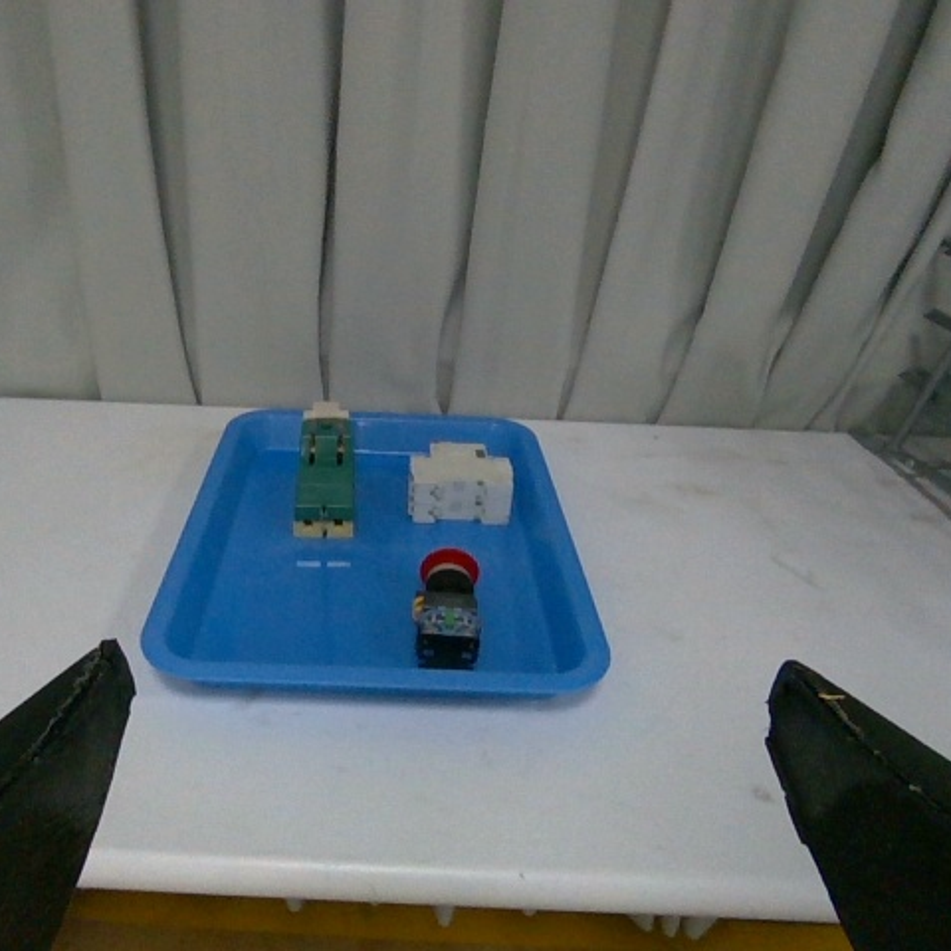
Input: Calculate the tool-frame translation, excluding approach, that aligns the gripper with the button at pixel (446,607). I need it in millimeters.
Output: right 40 millimeters, then down 230 millimeters
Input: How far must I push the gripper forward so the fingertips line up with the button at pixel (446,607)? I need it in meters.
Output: 0.298 meters
